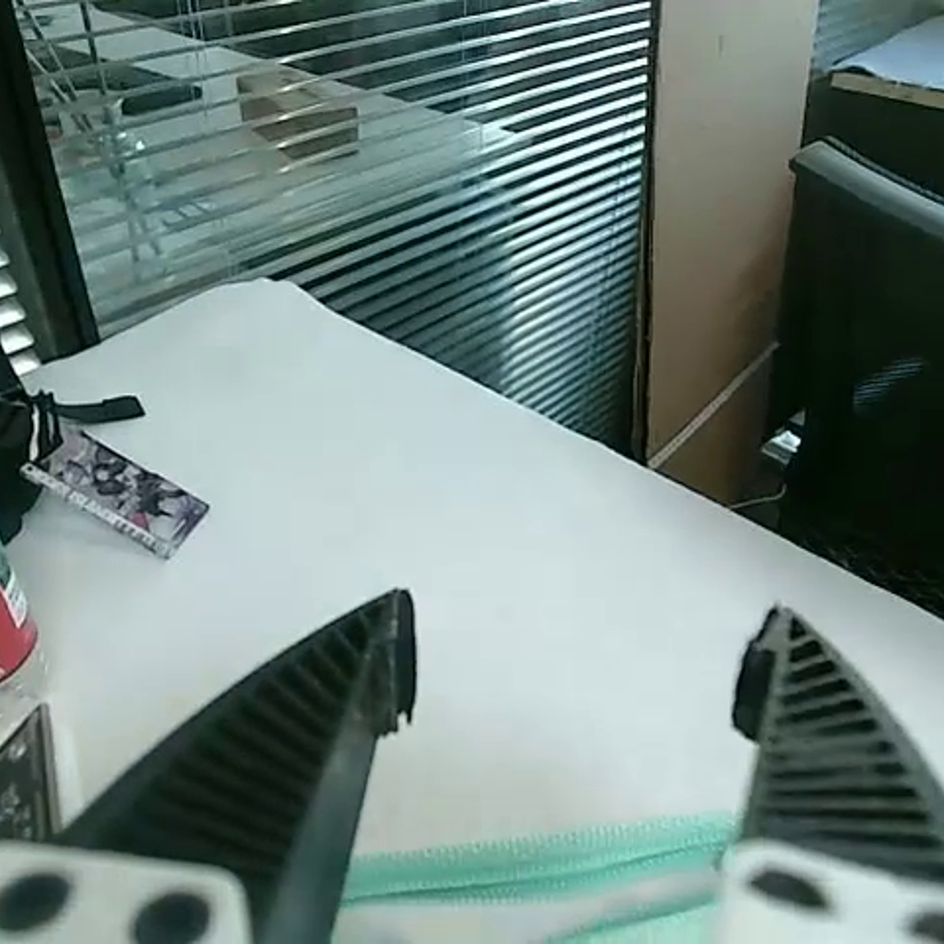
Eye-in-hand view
How long would the printed card be if I held it up to a ruler?
Answer: 0.094 m
How far from the camera would you say the printed card is?
Answer: 0.530 m
how far away is the black chair at pixel (941, 354) from the printed card at pixel (115, 492)
Answer: 0.505 m
